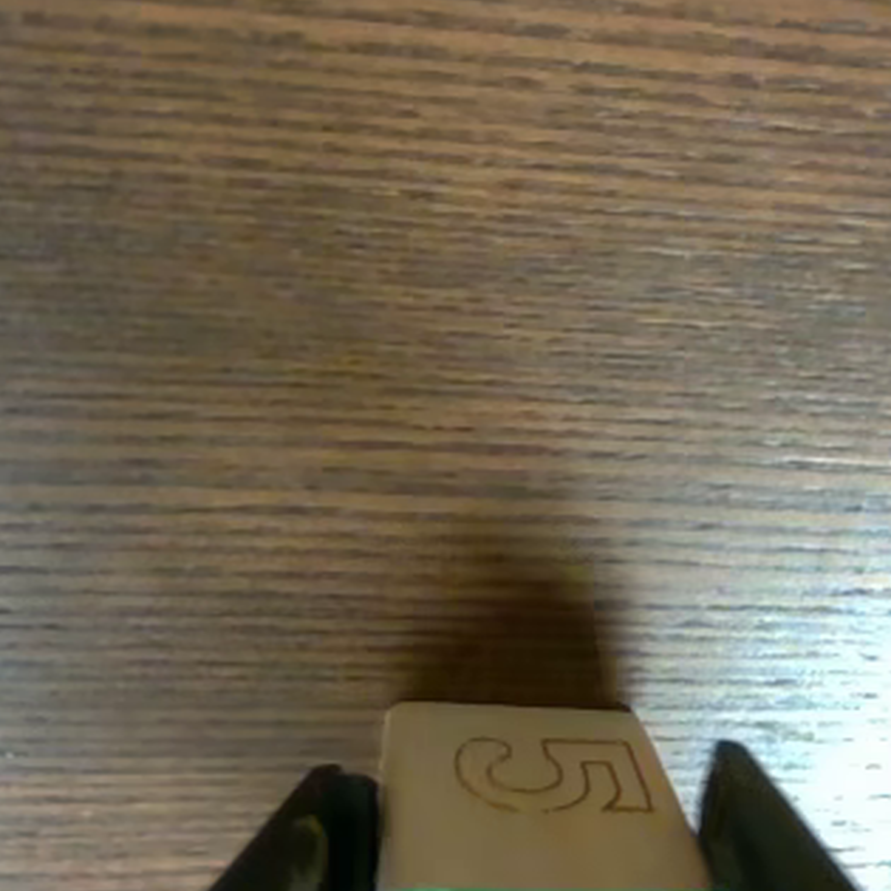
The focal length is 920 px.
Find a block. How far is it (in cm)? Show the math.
Location: (544, 881)
Edges: (383, 849), (697, 849)
Size in the image = 697 − 383 = 314 px
Actual size ≈ 2.9 cm
Distance = focal length × actual size ÷ size in the image = 920 × 2.9 ÷ 314 = 8.5 cm
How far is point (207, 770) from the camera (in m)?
0.11
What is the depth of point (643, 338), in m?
0.10
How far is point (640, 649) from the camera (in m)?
0.11
